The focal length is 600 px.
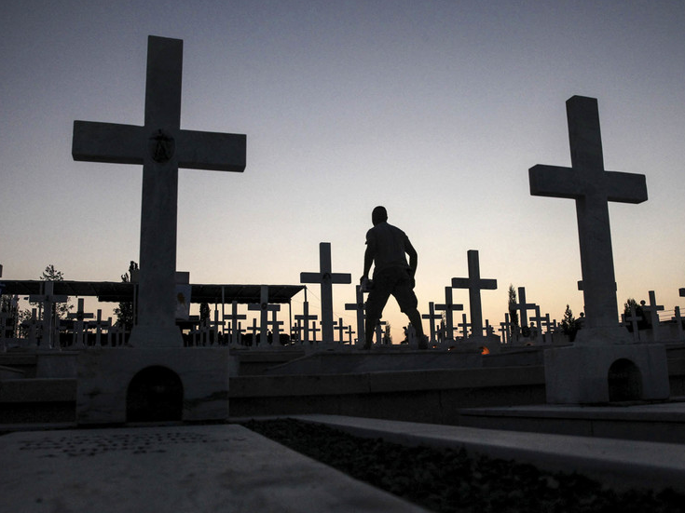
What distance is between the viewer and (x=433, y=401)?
6.54 meters

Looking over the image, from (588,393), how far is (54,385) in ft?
17.1

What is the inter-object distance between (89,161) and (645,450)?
5782 mm

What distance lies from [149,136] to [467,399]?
4467 mm

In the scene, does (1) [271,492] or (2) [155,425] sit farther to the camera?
(2) [155,425]

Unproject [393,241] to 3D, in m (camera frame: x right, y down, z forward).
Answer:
(0.88, -0.25, 10.19)

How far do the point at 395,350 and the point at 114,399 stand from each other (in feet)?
17.9

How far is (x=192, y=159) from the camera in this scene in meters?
6.26

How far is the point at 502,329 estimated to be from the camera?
2712 cm

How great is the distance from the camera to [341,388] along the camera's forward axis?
624 centimetres

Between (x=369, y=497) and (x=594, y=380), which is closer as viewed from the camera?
(x=369, y=497)

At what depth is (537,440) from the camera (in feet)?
9.09

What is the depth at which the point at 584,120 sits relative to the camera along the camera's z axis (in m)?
7.09

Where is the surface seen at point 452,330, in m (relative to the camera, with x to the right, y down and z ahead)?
(4.64, 3.10, 24.81)

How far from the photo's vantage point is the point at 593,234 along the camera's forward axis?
681 centimetres

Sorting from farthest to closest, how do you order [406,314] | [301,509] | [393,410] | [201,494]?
[406,314]
[393,410]
[201,494]
[301,509]

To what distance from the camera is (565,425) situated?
4733mm

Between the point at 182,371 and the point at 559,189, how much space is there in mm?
4537

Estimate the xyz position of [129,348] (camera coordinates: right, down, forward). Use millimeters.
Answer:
(-1860, 808, 5292)

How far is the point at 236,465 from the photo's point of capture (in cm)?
252

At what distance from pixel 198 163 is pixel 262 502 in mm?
5019

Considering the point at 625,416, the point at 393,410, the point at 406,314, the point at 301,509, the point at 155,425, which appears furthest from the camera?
the point at 406,314

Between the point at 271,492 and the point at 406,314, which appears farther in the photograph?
the point at 406,314
